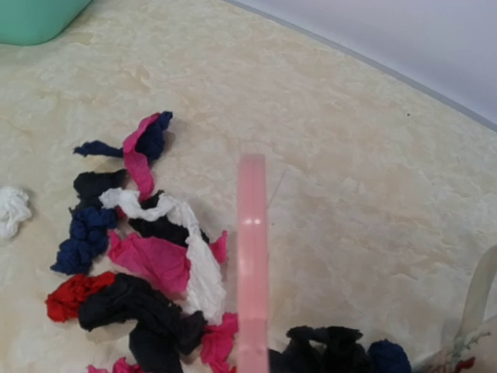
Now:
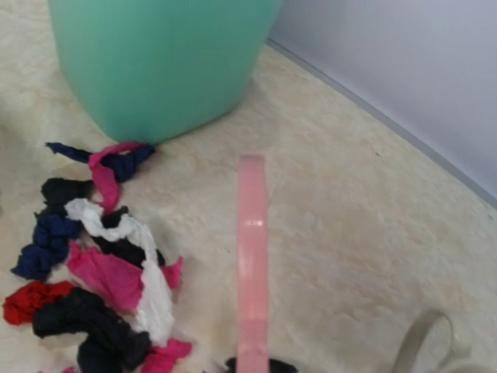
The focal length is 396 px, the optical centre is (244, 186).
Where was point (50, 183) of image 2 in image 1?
[82, 178]
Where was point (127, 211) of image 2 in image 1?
[164, 192]
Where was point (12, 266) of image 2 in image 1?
[52, 263]
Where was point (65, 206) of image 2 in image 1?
[100, 197]
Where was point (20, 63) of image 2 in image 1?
[38, 71]
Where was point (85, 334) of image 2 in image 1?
[135, 321]
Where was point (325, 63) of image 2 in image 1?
[341, 34]
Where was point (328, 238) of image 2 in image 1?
[372, 200]
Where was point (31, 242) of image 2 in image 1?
[68, 237]
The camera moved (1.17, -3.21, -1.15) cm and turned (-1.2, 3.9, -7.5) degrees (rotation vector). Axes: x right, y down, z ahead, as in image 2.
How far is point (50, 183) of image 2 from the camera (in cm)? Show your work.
Match in image 1: (82, 178)
Lens distortion: too large to triangulate
Depth: about 33.9 cm
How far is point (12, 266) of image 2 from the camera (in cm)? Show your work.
Match in image 1: (52, 263)
Lens distortion: too large to triangulate
Depth: about 30.1 cm
